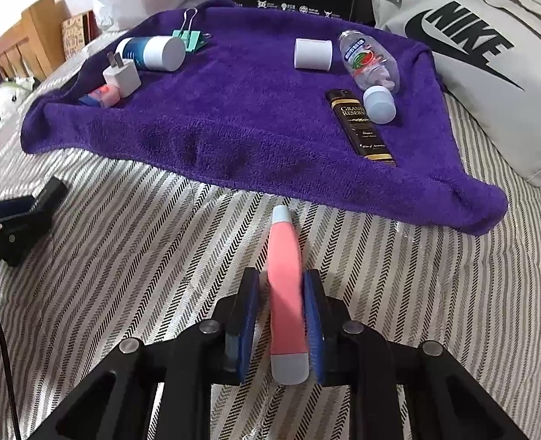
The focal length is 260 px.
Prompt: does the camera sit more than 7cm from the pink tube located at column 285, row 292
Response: yes

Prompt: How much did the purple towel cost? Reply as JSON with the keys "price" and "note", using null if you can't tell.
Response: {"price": null, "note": "The photo doesn't show what the towel cost, so I can't tell."}

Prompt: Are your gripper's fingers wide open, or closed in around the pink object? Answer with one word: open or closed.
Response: Closed

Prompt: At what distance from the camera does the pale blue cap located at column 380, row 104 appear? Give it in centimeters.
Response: 15.9cm

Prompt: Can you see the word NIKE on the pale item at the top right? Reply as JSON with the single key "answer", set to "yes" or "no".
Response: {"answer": "yes"}

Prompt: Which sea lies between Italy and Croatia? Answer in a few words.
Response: The Adriatic Sea

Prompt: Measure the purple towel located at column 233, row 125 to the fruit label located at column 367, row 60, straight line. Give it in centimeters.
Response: 13.7cm

